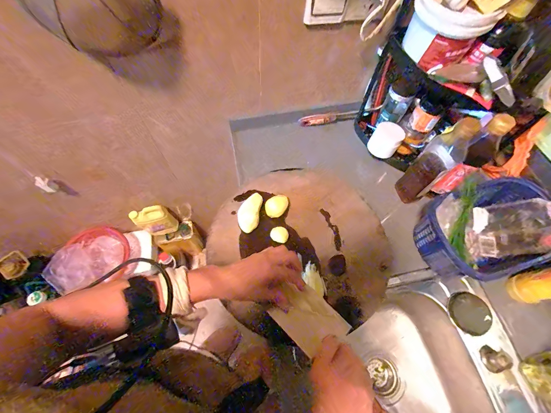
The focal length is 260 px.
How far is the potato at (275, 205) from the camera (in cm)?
56.5
